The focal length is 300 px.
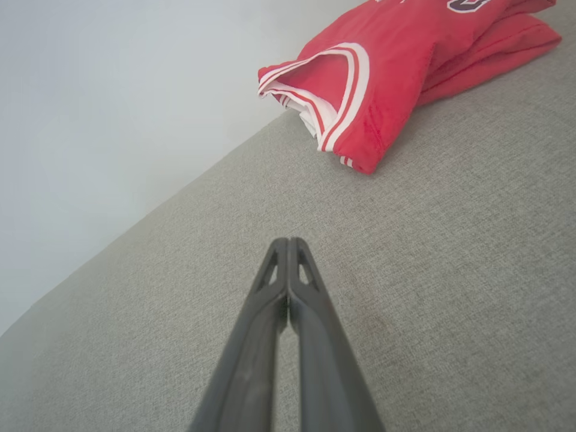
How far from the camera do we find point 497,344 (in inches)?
4.72

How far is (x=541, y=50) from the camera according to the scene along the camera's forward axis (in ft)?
0.62

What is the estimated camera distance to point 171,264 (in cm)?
25.1

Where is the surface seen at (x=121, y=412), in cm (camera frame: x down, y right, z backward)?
(12.5, -10.6, -18.7)

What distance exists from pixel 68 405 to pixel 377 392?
223mm

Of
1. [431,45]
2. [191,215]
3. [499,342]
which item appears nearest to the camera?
[499,342]

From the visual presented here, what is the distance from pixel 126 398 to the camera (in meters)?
0.19

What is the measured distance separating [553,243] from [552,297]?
0.03 meters

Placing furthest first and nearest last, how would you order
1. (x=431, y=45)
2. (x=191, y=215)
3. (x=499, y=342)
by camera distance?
(x=191, y=215), (x=431, y=45), (x=499, y=342)

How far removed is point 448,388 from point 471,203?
0.319ft

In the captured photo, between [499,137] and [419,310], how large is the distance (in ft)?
0.41

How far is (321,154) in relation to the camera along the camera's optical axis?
254 millimetres

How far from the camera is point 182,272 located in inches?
9.32

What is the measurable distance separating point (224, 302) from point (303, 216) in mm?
80

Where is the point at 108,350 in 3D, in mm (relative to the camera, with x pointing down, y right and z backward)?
(101, -136, -224)

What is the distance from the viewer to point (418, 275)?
151mm

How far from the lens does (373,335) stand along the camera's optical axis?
0.14 metres

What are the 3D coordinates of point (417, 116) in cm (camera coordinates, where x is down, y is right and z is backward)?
(-7.8, 10.1, -22.5)

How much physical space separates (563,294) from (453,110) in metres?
0.15

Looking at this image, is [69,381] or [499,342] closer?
[499,342]

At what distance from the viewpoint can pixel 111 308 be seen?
25.4cm

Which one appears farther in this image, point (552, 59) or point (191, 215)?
point (191, 215)

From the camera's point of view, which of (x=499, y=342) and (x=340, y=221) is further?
(x=340, y=221)
